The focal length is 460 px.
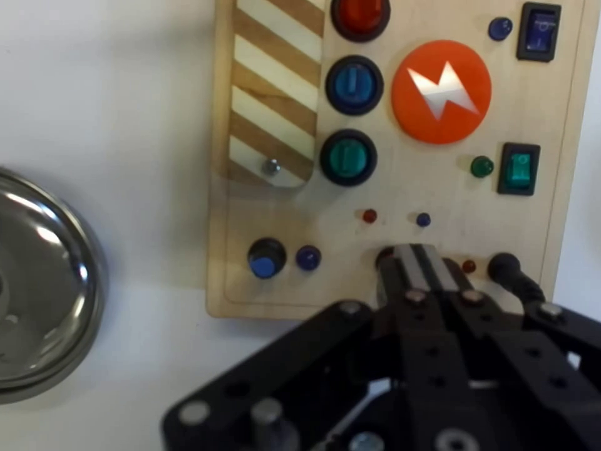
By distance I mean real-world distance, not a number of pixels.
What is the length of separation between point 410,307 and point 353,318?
0.02 m

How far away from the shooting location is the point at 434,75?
0.17 meters

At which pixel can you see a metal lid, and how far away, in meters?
(16, 238), 0.185 meters

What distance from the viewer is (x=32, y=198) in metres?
0.18

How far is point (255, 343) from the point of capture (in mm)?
226

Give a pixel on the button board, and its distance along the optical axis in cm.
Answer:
[402, 168], 18.4 cm

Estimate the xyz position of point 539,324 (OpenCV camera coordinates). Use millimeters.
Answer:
(61, 25, 114)

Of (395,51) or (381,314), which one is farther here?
(395,51)

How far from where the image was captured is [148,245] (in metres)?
0.22

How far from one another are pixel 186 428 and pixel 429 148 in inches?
5.50

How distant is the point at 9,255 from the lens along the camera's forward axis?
0.19 meters

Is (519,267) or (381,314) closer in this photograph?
(381,314)

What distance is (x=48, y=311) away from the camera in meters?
0.19

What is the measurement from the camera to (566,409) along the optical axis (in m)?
0.08

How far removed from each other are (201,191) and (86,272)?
5.8 cm

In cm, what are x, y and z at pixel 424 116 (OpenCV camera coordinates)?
(4.9, -4.3, 17.8)

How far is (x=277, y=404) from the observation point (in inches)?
3.58

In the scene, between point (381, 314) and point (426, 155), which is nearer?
point (381, 314)
